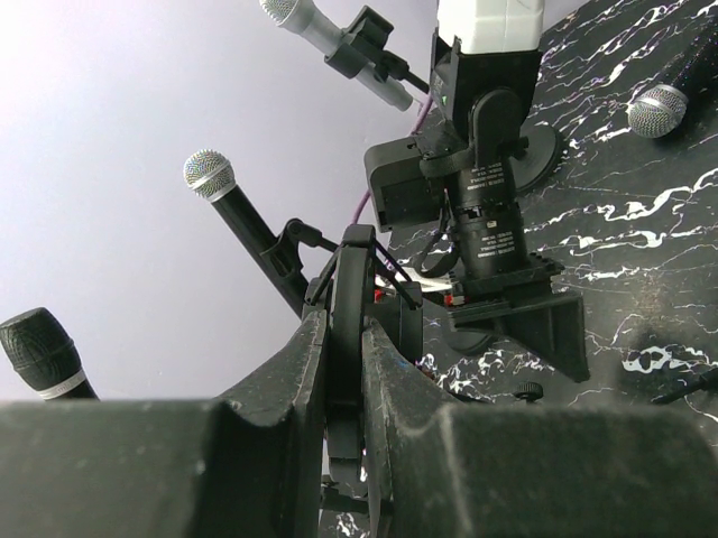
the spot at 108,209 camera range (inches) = 27.0
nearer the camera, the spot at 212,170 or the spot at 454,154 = spot at 454,154
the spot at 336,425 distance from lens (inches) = 5.0
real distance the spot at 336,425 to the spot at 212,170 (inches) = 15.0
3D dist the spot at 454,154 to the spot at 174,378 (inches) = 22.6
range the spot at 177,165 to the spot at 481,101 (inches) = 23.5
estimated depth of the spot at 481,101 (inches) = 11.6
